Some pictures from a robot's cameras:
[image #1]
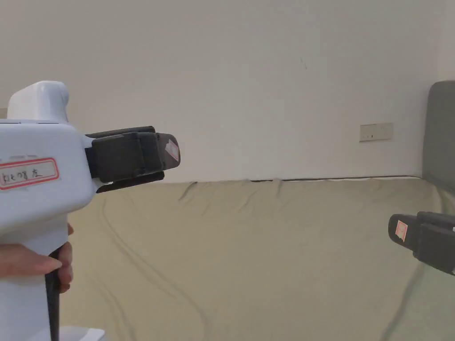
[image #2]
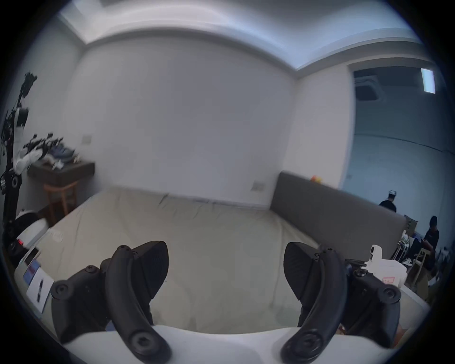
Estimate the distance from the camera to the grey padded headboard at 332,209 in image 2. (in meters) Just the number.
0.843
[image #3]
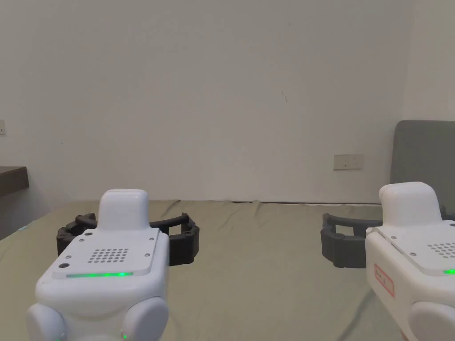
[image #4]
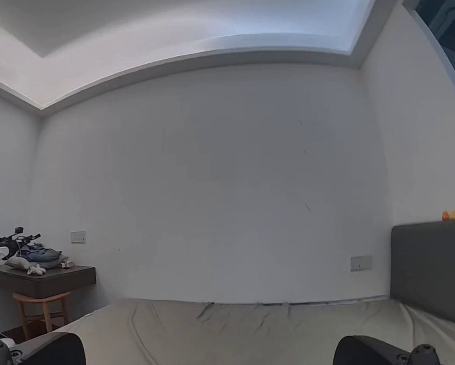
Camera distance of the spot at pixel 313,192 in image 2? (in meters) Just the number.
1.070
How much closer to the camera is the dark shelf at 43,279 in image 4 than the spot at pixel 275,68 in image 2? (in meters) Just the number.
0.359
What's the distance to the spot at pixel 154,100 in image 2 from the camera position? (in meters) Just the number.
1.076
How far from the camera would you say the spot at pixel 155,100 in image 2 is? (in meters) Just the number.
1.080
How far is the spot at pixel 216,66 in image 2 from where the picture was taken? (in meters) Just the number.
1.137
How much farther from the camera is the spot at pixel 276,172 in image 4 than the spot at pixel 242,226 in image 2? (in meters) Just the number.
0.343
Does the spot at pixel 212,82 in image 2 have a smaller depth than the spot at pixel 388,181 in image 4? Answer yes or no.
yes
